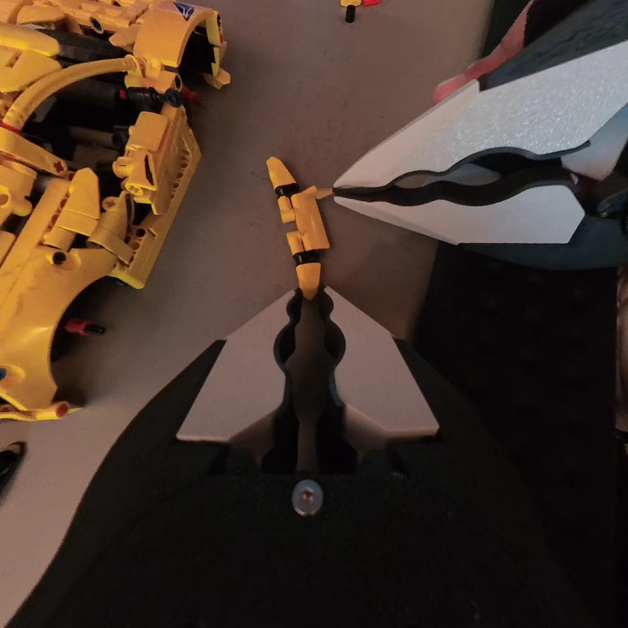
the small yellow sub-assembly seen at (302, 220) z-depth = 0.159 m
the large yellow car model seen at (85, 203) z distance from camera = 0.113 m
the small tan pin seen at (322, 193) distance from lens = 0.171 m
closer: the surface at (596, 280) or the black pin seen at (349, 14) = the surface at (596, 280)
